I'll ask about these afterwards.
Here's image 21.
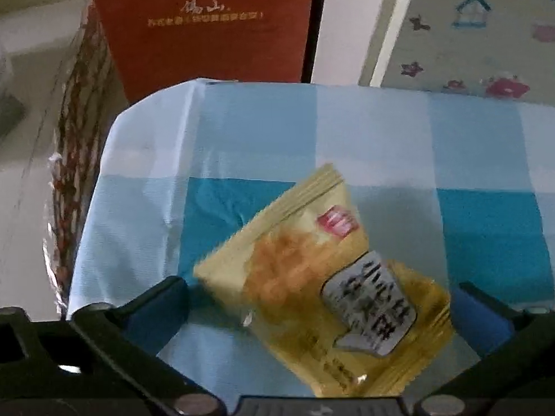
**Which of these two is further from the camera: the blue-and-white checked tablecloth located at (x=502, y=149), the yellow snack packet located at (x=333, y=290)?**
blue-and-white checked tablecloth

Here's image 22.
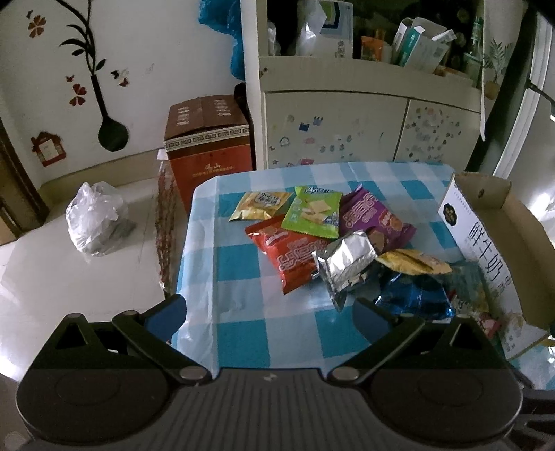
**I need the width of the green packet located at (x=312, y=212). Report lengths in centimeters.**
6.3

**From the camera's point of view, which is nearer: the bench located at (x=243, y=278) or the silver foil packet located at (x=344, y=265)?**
silver foil packet

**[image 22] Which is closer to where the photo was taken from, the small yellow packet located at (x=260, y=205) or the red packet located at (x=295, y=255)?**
red packet

